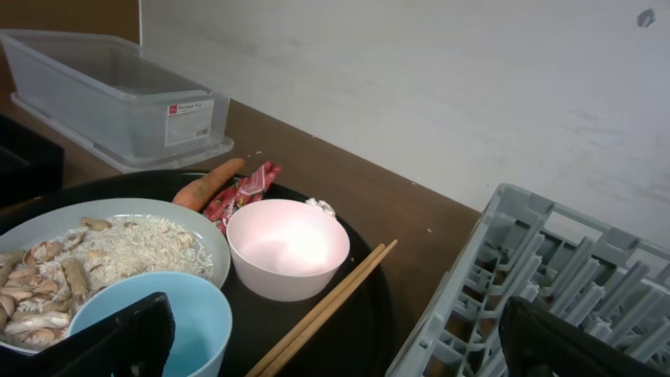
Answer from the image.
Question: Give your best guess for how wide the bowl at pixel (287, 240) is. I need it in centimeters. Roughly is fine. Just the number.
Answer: 12

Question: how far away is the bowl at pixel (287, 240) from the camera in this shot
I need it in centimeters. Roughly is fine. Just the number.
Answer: 39

